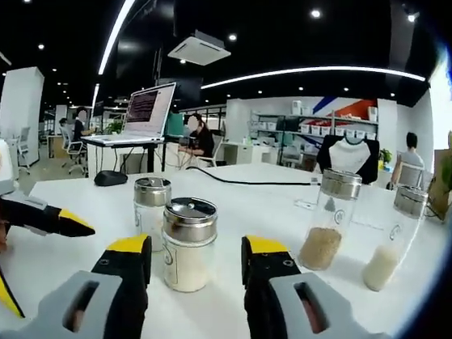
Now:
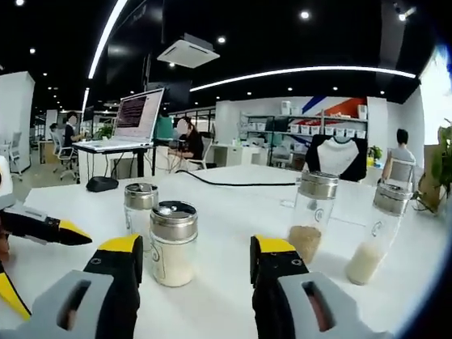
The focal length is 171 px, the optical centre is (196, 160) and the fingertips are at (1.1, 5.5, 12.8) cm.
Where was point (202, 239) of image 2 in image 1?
[219, 241]
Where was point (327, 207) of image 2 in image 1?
[348, 208]
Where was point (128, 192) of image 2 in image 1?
[139, 187]
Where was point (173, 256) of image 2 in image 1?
[188, 259]
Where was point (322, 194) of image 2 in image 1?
[346, 194]
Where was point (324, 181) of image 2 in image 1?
[347, 180]
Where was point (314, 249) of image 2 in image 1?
[334, 252]
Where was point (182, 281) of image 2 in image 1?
[196, 286]
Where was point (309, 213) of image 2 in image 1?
[328, 214]
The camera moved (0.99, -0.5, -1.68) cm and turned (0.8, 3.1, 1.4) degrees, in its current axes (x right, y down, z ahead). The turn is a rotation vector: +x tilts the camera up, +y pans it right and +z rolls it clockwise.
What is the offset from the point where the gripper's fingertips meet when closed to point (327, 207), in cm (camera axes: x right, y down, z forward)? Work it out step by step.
Match in image 1: (348, 208)
Lens distortion: too large to triangulate
Depth ≈ 14.9 cm
Right of the camera ≈ 15.0 cm
Down from the camera ≈ 5.4 cm
Offset = (right, down, depth) − fingertips = (15.0, 5.4, 14.9) − (1.1, 5.5, 12.8) = (13.9, -0.1, 2.1) cm
Between the fingers? no
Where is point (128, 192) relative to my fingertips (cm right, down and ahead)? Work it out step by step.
Match in image 1: (139, 187)
Lens distortion: small
Without the rotation = (139, 187) rotated by (-0.8, -3.1, -1.4) degrees = (129, 192)
Shift in x = 129 − 128 = 1 px, too small to triangulate
Depth ≈ 19.3 cm
Right of the camera ≈ -8.2 cm
Down from the camera ≈ 3.9 cm
Offset = (right, down, depth) − fingertips = (-8.2, 3.9, 19.3) − (1.1, 5.5, 12.8) = (-9.3, -1.6, 6.5) cm
Between the fingers? no
